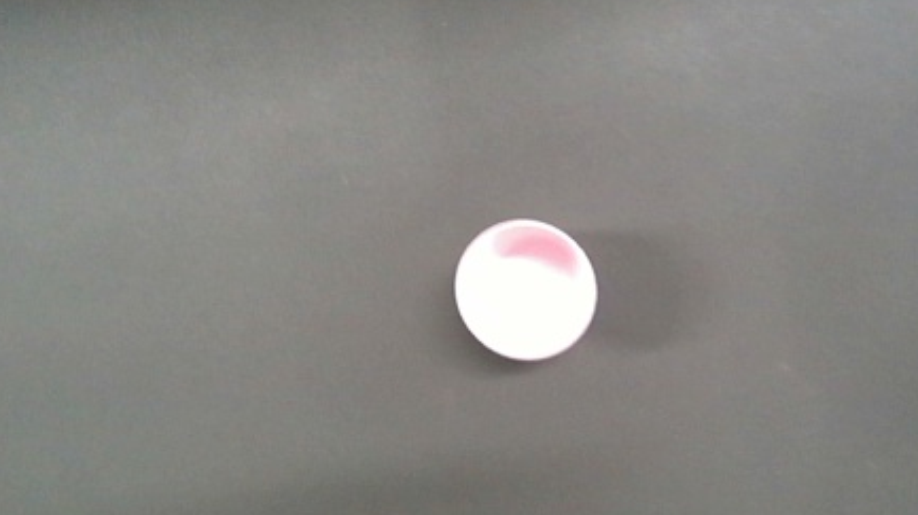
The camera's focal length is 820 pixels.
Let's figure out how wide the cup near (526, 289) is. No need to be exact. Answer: around 0.08 m
